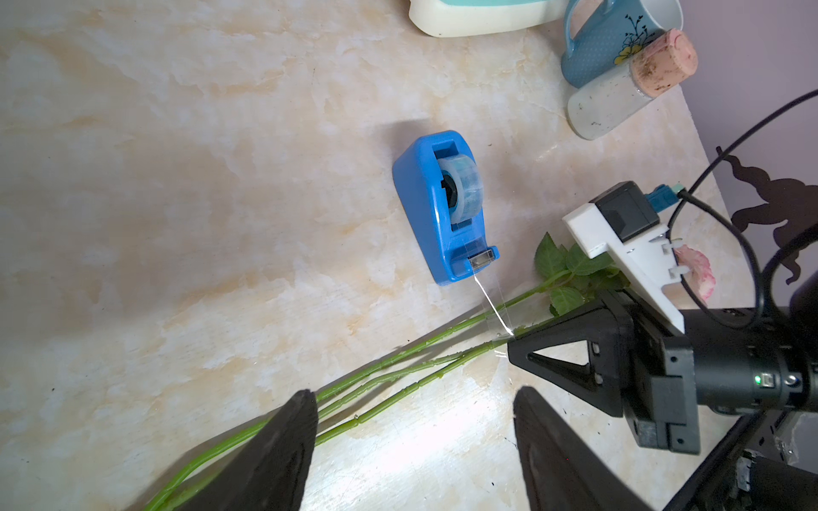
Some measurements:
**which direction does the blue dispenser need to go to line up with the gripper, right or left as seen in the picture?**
left

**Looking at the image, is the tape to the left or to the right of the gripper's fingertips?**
right

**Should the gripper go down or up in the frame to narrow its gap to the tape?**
up

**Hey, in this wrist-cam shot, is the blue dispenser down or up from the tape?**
down

